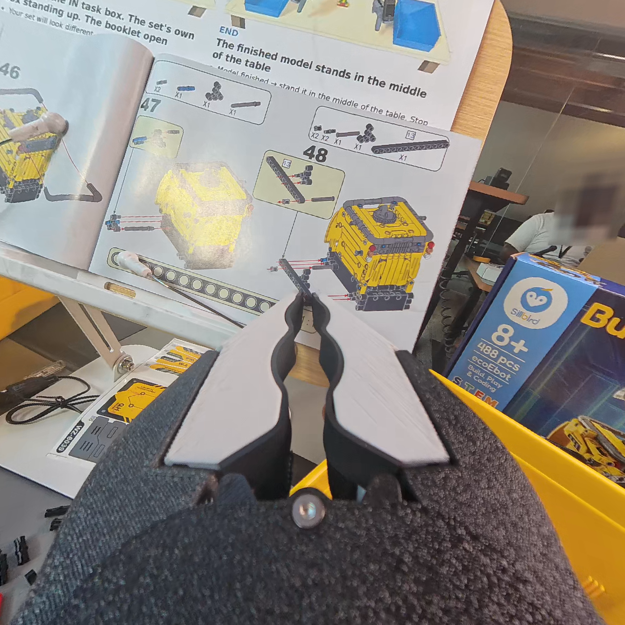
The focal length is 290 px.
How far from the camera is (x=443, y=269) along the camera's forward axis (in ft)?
5.633

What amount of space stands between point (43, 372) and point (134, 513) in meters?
0.336

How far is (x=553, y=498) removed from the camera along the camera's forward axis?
0.232 metres

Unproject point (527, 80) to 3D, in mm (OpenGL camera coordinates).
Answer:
(2056, 2207, -2866)

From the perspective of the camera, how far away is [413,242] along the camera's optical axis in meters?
0.151

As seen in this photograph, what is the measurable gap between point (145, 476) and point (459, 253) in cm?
182.4

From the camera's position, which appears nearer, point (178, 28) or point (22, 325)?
point (178, 28)

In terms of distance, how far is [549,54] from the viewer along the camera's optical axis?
109.79 inches

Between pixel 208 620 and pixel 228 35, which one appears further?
pixel 228 35

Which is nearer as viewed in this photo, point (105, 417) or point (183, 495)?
point (183, 495)

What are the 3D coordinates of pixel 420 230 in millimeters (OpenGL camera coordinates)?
(55, 42, -151)

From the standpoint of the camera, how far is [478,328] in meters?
0.297

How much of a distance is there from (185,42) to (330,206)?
12.5 centimetres

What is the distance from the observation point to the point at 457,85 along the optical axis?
155 mm

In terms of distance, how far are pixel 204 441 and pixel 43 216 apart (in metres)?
0.181

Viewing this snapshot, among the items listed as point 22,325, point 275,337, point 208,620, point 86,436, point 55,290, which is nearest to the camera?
point 208,620

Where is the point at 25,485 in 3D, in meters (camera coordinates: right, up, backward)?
(-0.210, -0.128, -0.209)

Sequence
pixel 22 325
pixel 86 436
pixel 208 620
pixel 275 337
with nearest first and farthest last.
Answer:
pixel 208 620 < pixel 275 337 < pixel 86 436 < pixel 22 325

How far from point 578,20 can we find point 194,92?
4.002 metres

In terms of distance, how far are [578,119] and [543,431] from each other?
3.876m

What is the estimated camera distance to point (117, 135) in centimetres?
16.7

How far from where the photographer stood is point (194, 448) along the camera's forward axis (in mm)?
65

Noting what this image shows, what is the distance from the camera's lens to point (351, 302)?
15.3 centimetres
